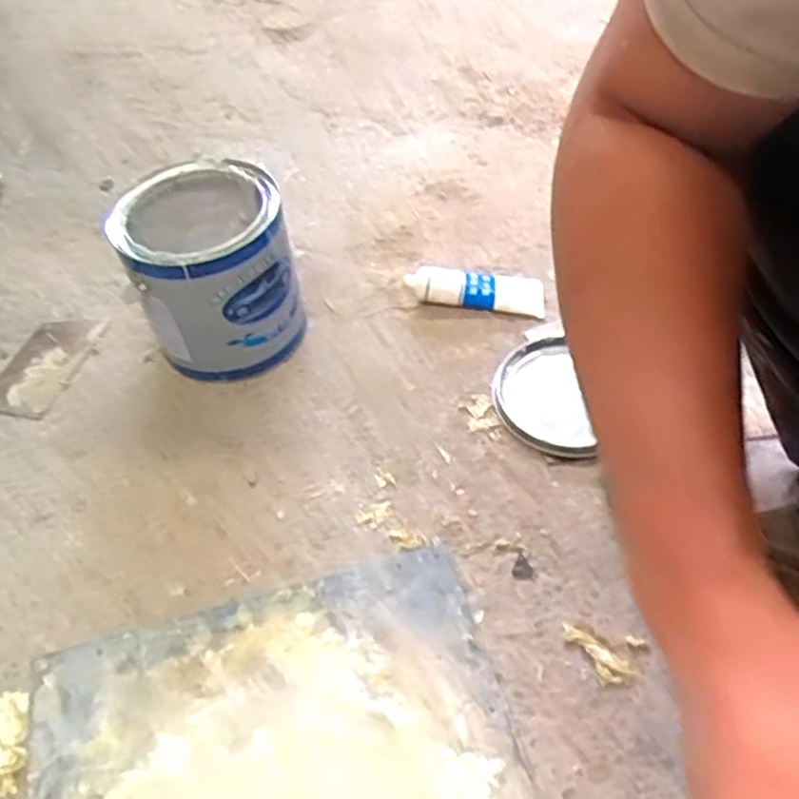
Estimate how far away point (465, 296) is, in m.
0.779
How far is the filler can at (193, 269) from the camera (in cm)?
71.5
